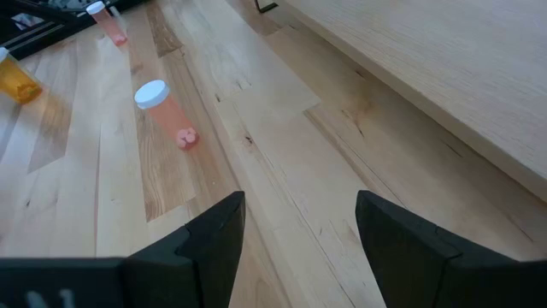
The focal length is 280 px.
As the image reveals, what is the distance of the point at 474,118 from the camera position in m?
0.144

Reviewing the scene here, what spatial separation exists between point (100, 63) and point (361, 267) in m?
0.489

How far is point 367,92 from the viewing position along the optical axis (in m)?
0.241

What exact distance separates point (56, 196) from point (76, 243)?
0.075 meters

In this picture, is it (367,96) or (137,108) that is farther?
(137,108)

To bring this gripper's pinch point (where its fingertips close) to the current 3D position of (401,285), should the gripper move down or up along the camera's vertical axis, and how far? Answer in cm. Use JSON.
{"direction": "down", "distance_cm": 1.7}

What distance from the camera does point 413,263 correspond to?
0.069m

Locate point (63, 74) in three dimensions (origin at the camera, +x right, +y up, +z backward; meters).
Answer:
(-0.360, 0.135, -0.461)

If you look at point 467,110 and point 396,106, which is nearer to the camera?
point 467,110

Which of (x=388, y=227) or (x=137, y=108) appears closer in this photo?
(x=388, y=227)

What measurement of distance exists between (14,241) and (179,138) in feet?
0.566

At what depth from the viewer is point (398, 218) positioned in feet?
0.259

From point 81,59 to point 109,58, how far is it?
7.6cm

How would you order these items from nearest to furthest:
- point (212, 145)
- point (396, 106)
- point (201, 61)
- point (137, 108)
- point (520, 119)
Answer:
point (520, 119) < point (396, 106) < point (212, 145) < point (137, 108) < point (201, 61)

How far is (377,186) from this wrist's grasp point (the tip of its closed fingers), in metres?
0.094

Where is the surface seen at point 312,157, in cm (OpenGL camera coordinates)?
(2.7, -0.3, -21.4)

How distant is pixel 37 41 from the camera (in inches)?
22.12

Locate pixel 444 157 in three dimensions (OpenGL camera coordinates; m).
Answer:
(0.111, -0.002, -0.184)

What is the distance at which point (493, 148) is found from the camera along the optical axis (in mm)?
134

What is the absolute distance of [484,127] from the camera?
5.48 inches

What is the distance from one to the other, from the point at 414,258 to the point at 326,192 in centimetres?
12.3

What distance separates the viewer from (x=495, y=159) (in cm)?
13.6

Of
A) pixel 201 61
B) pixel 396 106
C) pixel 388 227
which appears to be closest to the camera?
pixel 388 227

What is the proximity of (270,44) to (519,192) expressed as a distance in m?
0.276

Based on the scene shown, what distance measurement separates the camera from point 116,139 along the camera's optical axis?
0.989 feet

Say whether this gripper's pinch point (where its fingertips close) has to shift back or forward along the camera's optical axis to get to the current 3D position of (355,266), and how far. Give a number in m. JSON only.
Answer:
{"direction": "forward", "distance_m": 0.048}

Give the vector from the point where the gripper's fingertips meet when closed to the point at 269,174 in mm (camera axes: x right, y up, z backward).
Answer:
(-16, 3, -106)
